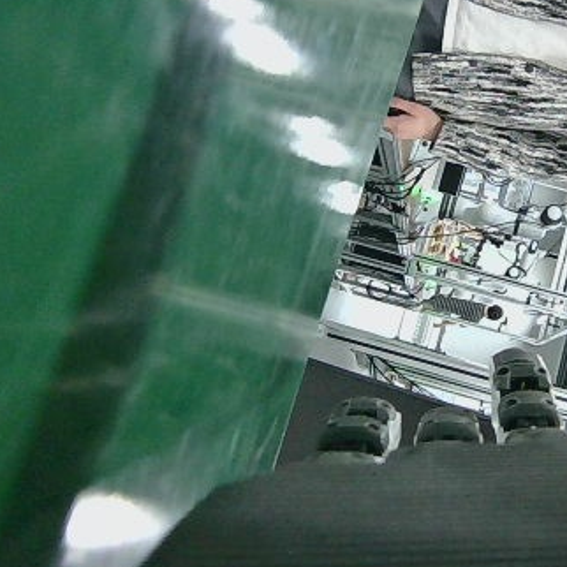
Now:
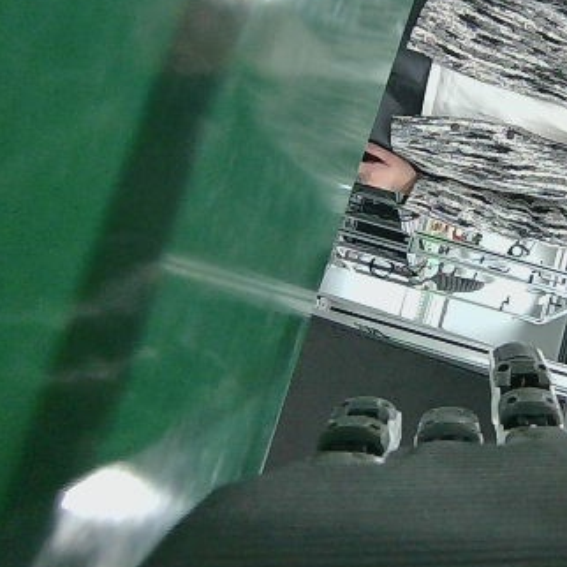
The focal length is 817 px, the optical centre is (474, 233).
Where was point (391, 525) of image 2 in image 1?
on the gripper
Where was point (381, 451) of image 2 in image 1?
on the gripper
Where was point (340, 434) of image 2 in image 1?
on the gripper
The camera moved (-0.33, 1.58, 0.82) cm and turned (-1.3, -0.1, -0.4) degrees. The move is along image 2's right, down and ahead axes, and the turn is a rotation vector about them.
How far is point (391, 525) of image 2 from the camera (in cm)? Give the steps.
Same point in image 1: it moves with the camera, so can't triangulate
Depth: about 7.9 cm
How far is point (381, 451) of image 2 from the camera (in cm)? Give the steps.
Same point in image 1: it moves with the camera, so can't triangulate
Depth: about 19.6 cm
